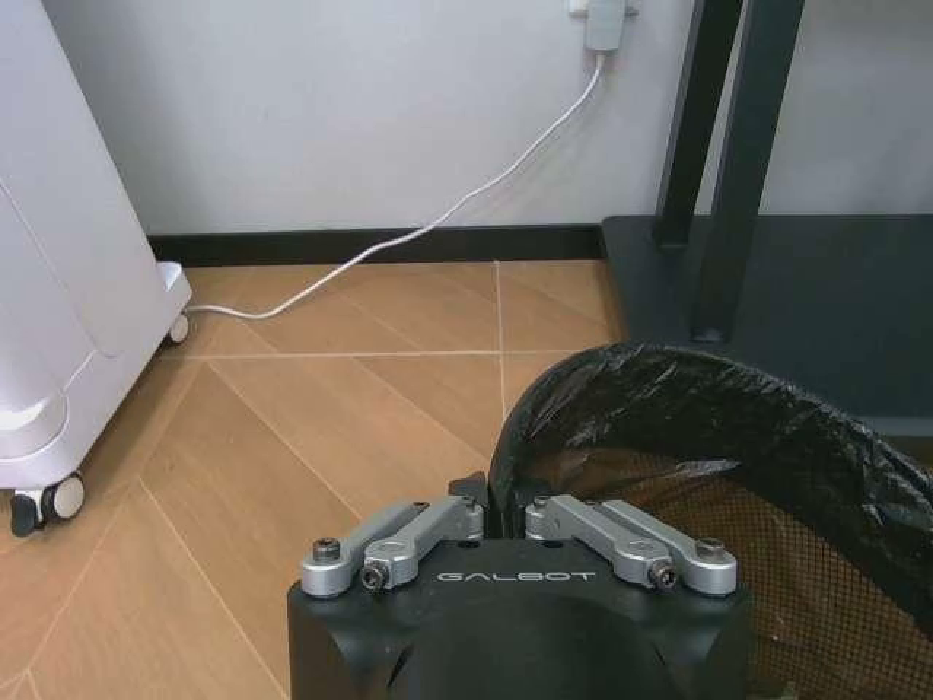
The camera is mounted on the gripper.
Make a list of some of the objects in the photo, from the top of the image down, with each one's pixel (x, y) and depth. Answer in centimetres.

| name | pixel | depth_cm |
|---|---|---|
| white wheeled appliance | [86, 302] | 57.9 |
| black metal rack | [840, 308] | 67.4 |

